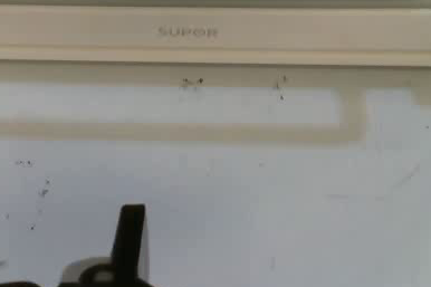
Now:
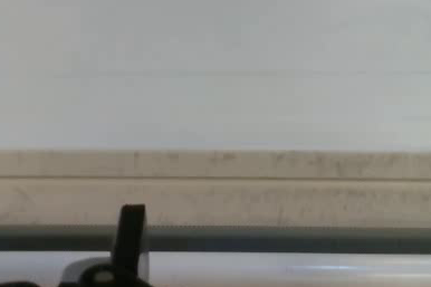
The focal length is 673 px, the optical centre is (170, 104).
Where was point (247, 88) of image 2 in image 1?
out of view
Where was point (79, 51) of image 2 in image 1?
out of view
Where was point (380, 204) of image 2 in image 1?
out of view
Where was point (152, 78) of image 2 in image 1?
out of view
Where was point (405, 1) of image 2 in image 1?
out of view
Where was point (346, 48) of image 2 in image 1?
out of view
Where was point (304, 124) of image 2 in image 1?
out of view
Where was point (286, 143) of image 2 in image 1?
out of view
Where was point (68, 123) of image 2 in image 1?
out of view
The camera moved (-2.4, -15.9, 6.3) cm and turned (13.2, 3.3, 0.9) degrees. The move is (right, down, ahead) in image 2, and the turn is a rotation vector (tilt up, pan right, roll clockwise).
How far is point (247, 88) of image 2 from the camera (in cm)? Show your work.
Match in image 1: out of view, so can't triangulate
Estimated depth ≈ 34.0 cm
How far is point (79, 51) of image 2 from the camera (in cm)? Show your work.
Match in image 1: out of view, so can't triangulate
Estimated depth ≈ 36.5 cm
